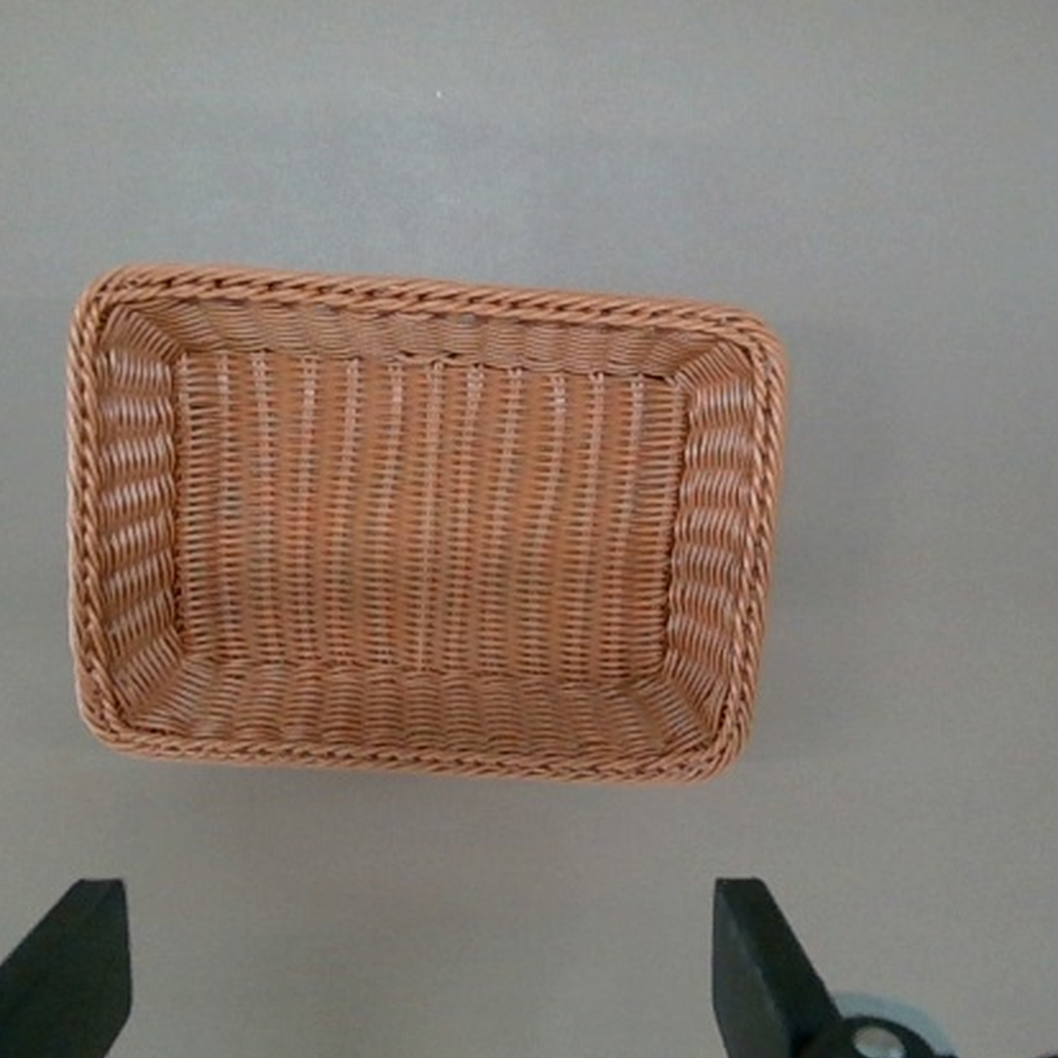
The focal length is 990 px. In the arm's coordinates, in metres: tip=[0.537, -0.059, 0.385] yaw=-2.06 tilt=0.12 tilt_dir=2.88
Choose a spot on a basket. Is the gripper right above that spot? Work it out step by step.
Basket: at (430, 527)
Where the gripper would land: (447, 499)
Gap right in the image ≈ -0.010 m
Gap up in the image ≈ -0.015 m
Image right, in the arm's axes = (cos(yaw), sin(yaw)) = (cos(-2.06), sin(-2.06)) = (-0.470, -0.883)
Image up, in the arm's axes = (-sin(yaw), cos(yaw)) = (0.883, -0.470)
Move = gap right × image right + gap up × image up = -0.010 × (-0.470, -0.883) + (-0.015) × (0.883, -0.470) = (-0.009, 0.016) m
New position = tip + move = (0.537, -0.059) + (-0.009, 0.016) = (0.528, -0.043) m
Distance to move = √((-0.009)² + 0.016²) = 0.018 m
Lined up (within 0.02 m)? 0.018 < 0.02, so yes
